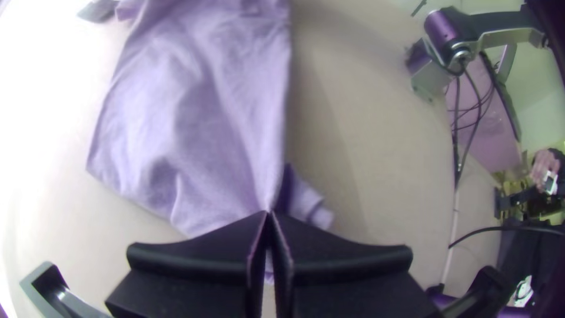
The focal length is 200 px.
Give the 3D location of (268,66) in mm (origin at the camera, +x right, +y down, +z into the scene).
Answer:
(0, -95, 184)

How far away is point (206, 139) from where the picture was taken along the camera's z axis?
0.155m

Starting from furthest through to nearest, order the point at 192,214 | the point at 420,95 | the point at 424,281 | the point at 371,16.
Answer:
the point at 371,16 > the point at 420,95 > the point at 424,281 > the point at 192,214

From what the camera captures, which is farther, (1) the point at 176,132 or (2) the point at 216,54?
(2) the point at 216,54

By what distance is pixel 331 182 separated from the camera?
0.184 metres

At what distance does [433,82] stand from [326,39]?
0.603ft

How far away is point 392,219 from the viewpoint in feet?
0.605

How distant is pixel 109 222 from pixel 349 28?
0.398 metres

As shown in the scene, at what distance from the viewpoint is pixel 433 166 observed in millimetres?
211

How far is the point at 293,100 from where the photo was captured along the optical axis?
19.8 centimetres

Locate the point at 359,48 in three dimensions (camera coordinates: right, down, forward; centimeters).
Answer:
(13.0, -16.4, 23.6)

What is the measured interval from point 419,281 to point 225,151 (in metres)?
0.280

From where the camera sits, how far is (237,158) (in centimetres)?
15.3

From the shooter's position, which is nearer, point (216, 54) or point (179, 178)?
point (179, 178)

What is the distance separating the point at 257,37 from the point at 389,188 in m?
0.220

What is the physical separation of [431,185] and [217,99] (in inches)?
10.88

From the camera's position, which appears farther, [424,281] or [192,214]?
[424,281]

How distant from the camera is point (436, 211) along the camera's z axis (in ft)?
0.647

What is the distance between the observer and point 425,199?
198 mm

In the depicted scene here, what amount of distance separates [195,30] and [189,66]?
0.217 ft

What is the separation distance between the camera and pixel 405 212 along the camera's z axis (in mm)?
189

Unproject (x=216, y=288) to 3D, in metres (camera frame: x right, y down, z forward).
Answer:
(-0.012, 0.028, 0.038)

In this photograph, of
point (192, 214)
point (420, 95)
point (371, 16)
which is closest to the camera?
point (192, 214)
